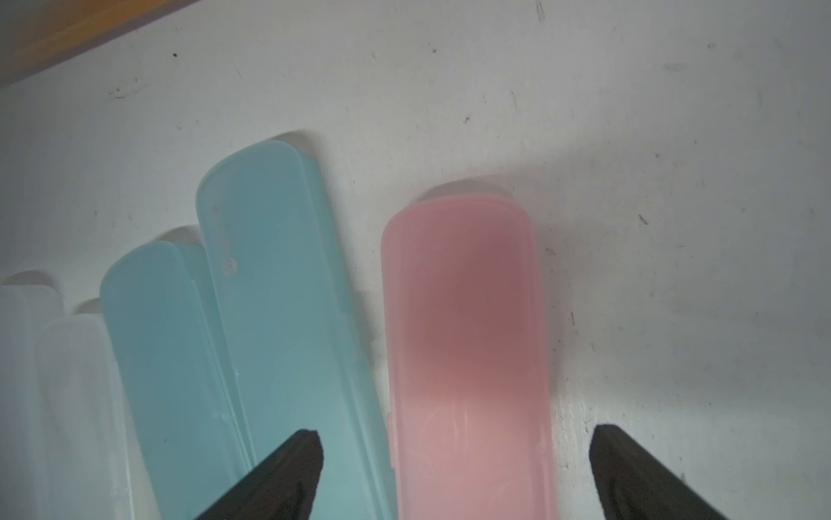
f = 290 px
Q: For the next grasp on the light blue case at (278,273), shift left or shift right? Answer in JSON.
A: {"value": "left"}
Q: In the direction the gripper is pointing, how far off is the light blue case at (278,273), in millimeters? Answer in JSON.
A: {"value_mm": 77}
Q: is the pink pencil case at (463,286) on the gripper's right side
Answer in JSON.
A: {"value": true}
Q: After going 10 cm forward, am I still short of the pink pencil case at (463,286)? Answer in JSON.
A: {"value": false}
